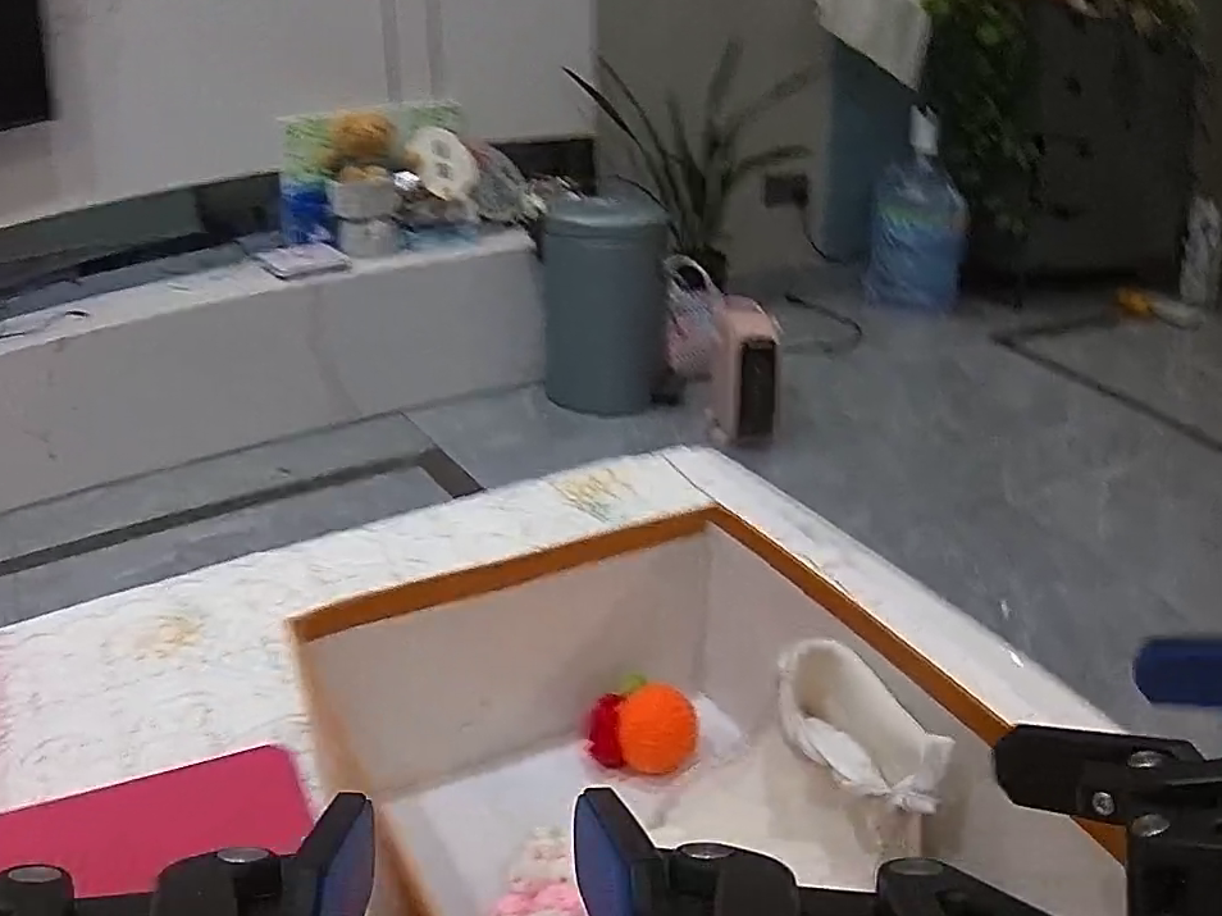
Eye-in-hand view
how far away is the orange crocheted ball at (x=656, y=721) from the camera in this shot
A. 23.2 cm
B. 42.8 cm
B
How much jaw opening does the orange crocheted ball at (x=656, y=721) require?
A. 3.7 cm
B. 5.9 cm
A
